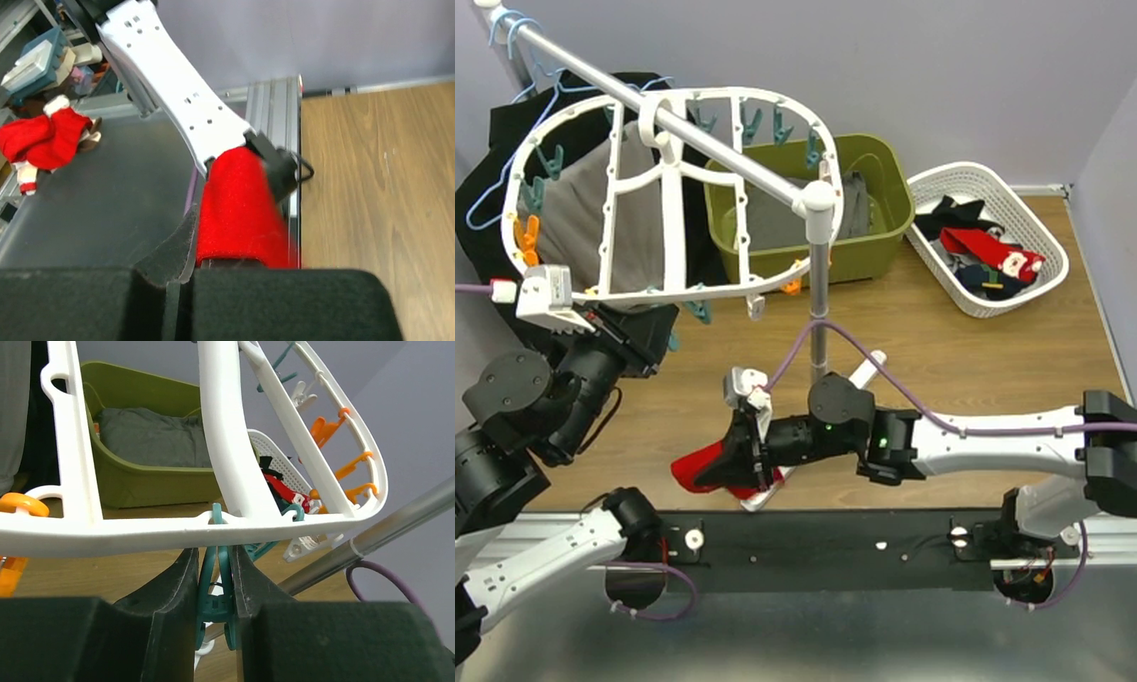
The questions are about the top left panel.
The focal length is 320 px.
Tell me the distance from the viewpoint to point (x=48, y=263). [mm] 478 mm
Which of these two is further from the camera: point (x=82, y=245), point (x=323, y=223)? Point (x=82, y=245)
Estimate the camera's range to point (x=195, y=228). [mm] 112 mm
Which lies at the greater depth: point (x=419, y=95) or point (x=447, y=282)? Point (x=419, y=95)
I want to know how far point (x=34, y=252) is from the camera. [mm] 500 mm
distance point (x=195, y=228) and point (x=34, y=252)
[mm] 504 mm
Now find how far point (x=48, y=263) is from point (x=447, y=282). [mm] 524 mm
